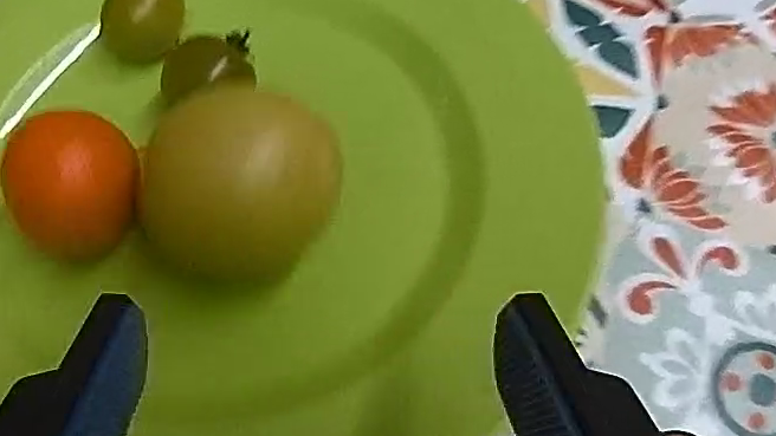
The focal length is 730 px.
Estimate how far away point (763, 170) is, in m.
0.21
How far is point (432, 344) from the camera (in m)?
0.17
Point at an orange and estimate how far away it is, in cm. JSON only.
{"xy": [70, 164], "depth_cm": 17.5}
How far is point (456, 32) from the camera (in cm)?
22.8
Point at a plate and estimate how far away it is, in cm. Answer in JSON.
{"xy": [306, 404], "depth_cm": 16.3}
